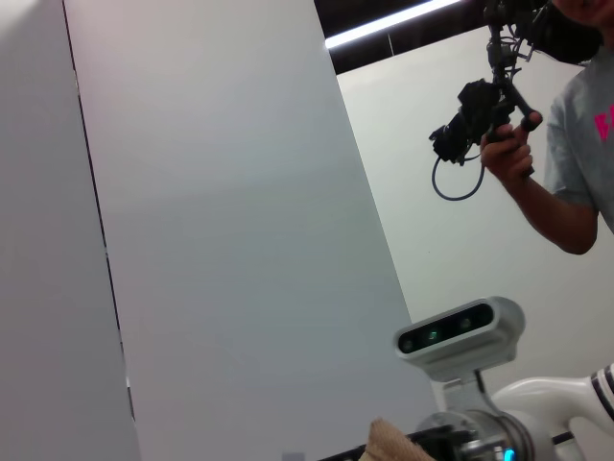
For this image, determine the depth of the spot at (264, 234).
88.5 centimetres
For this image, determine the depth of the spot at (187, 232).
90.0 centimetres
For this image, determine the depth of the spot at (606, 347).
259.8 centimetres
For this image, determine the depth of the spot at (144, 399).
85.5 centimetres
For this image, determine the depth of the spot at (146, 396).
85.6 centimetres
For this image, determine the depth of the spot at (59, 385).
73.2 centimetres
